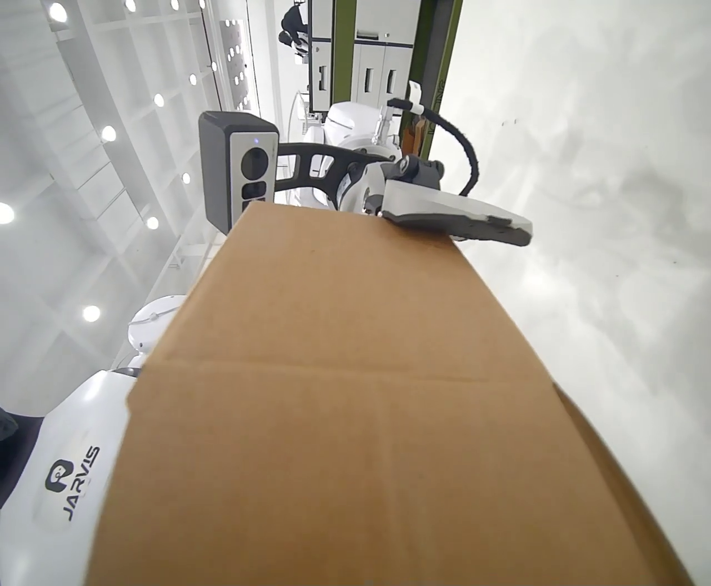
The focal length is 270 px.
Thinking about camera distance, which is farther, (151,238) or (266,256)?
(151,238)

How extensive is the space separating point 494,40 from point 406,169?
316 millimetres

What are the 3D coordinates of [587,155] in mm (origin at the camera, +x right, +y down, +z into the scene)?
(196, -98, 200)

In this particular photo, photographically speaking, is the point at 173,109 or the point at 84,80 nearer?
the point at 84,80

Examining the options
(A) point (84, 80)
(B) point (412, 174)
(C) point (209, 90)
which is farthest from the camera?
(C) point (209, 90)

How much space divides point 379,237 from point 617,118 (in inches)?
9.07

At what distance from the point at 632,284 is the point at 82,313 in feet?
17.052

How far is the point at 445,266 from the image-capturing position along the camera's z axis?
78 mm

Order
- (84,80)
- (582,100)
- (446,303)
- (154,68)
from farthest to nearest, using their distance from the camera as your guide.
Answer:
1. (154,68)
2. (84,80)
3. (582,100)
4. (446,303)

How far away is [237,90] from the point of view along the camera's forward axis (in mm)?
5395

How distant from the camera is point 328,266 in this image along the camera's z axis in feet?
0.225

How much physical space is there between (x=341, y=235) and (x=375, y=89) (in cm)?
150.4

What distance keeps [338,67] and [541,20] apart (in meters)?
0.596

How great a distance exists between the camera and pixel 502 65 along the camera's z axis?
288 mm

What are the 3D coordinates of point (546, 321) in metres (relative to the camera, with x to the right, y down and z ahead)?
(0.200, 0.046, 0.255)

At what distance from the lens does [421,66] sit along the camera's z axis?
89.1cm

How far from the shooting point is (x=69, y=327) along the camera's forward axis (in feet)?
11.025

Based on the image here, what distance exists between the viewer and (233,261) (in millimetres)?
64

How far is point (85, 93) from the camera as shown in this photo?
3.161 m

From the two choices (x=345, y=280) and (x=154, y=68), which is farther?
(x=154, y=68)

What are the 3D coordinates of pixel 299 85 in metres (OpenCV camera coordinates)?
(-0.935, -3.707, 5.043)

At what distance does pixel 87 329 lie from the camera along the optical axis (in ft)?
11.774

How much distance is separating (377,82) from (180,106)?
5090 mm
